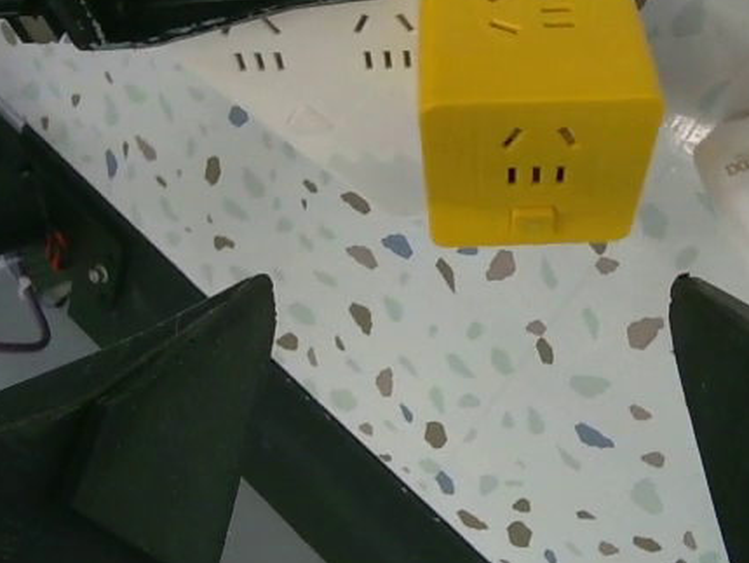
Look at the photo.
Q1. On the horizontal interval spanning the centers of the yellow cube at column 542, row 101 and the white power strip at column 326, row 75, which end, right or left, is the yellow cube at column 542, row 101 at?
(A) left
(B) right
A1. (B)

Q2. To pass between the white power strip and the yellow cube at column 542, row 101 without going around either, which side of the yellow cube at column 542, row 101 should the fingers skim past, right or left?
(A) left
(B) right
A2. (A)

